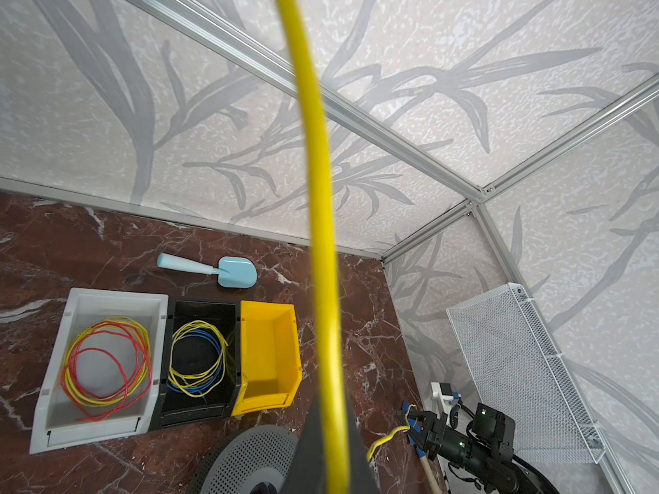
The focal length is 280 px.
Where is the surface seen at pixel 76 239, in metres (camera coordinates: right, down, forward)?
(-0.437, -0.012, 0.482)

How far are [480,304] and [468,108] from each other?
0.44 meters

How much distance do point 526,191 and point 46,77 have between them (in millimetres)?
1002

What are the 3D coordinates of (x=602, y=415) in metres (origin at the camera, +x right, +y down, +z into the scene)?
(0.595, 0.343, 0.597)

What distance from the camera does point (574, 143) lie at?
0.68m

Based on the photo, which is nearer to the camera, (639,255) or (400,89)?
(400,89)

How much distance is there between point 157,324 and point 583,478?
91.9 cm

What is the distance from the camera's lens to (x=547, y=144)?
71.1cm

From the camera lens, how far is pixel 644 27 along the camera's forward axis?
1.590 feet

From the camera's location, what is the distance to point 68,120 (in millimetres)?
420

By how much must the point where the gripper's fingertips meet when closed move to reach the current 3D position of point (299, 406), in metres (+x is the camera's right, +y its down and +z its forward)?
(-0.064, 0.269, 0.499)

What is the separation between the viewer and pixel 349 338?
0.77 m

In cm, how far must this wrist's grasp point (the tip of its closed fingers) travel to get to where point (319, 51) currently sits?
45.5

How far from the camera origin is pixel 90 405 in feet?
1.29

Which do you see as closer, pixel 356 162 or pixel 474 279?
pixel 356 162

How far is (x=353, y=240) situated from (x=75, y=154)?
710 mm

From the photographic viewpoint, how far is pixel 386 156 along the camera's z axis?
63.8 cm

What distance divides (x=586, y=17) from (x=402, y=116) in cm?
31.5

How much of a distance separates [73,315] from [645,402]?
1021 mm

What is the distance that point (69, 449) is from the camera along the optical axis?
1.230 feet

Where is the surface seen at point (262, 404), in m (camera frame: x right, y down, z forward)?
(-0.123, 0.273, 0.514)

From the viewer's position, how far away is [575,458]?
589mm

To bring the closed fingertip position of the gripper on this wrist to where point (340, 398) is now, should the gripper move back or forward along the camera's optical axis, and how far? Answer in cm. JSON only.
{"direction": "back", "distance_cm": 2.8}

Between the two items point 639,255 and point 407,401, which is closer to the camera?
point 639,255

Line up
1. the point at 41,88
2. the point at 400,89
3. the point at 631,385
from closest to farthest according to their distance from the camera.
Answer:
the point at 41,88, the point at 400,89, the point at 631,385

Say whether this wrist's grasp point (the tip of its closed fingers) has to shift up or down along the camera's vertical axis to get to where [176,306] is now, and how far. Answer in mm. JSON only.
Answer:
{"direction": "down", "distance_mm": 43}

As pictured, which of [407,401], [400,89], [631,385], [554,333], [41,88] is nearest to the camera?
[41,88]
